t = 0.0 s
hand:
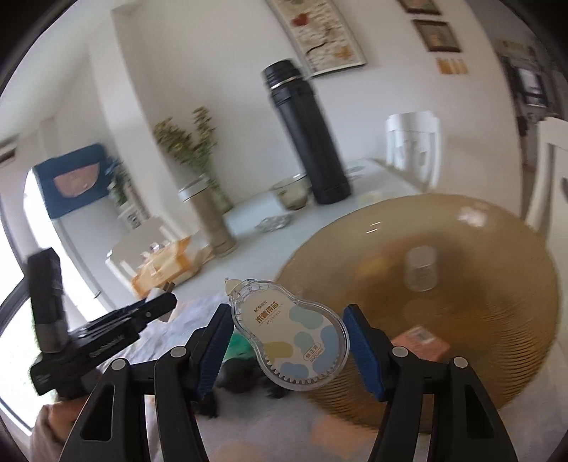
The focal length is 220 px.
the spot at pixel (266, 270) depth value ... 397 millimetres
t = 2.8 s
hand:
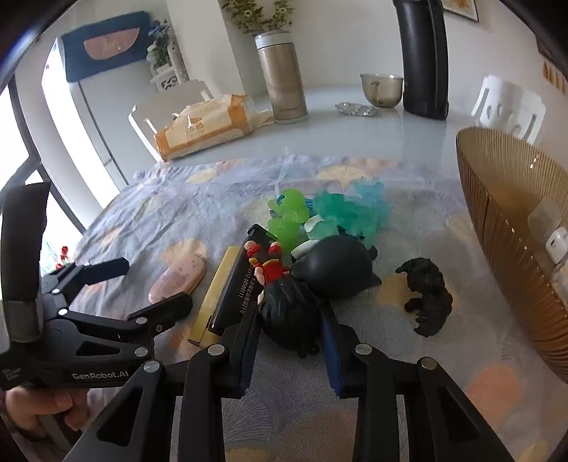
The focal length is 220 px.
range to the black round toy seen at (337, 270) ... 114 millimetres
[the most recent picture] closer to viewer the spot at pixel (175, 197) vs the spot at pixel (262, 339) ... The spot at pixel (262, 339)
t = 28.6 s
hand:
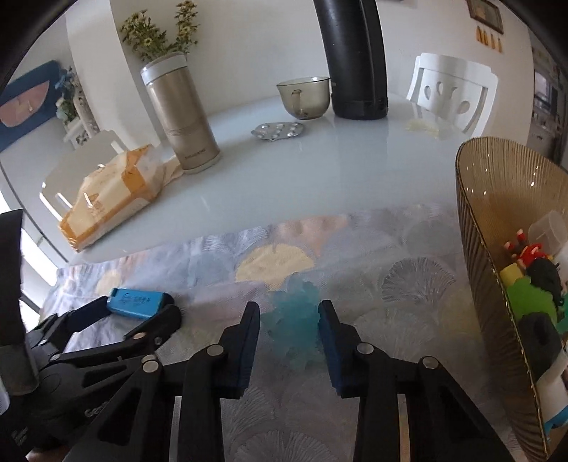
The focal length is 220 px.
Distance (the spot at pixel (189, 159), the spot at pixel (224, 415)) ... 329 millimetres
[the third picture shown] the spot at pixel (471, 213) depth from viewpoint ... 62 millimetres
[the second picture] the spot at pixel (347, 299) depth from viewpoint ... 132 millimetres
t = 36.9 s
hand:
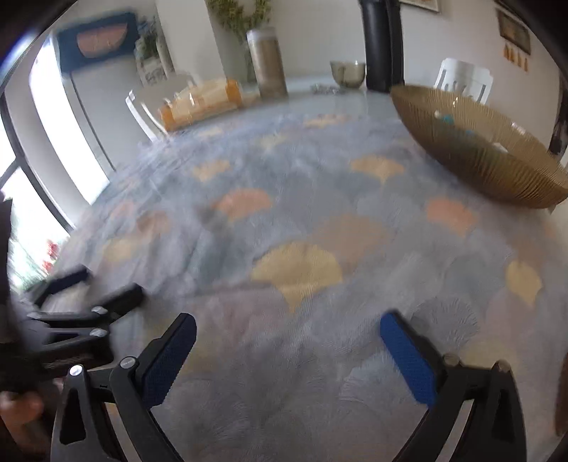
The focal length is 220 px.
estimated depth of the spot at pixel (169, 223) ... 195 millimetres
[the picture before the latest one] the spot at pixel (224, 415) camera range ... 96 millimetres
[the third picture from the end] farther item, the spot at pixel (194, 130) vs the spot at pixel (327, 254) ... The spot at pixel (194, 130)
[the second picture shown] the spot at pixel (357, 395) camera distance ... 64 millimetres
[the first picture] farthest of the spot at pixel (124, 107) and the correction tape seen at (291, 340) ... The spot at pixel (124, 107)
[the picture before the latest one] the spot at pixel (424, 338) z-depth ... 102 millimetres
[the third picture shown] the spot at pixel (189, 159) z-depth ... 294 millimetres
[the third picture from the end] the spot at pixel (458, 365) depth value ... 86 millimetres
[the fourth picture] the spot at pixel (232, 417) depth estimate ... 90 millimetres
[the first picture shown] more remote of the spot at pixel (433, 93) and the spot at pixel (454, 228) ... The spot at pixel (433, 93)
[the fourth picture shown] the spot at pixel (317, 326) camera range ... 117 millimetres
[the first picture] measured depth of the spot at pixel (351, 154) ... 903 millimetres
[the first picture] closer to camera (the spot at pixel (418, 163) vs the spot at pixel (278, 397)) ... The spot at pixel (278, 397)
